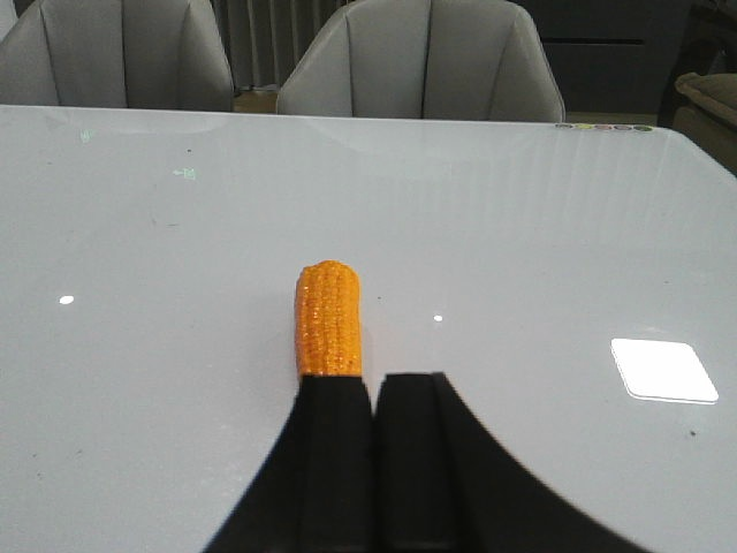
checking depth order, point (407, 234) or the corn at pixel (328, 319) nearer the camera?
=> That would be the corn at pixel (328, 319).
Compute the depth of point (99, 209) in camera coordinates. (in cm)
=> Somewhere near 58.3cm.
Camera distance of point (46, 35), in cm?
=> I'd say 112.0cm.
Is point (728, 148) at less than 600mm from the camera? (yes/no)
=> no
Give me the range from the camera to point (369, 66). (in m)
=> Close to 1.009m.
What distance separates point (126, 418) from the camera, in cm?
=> Depth: 33.4cm.
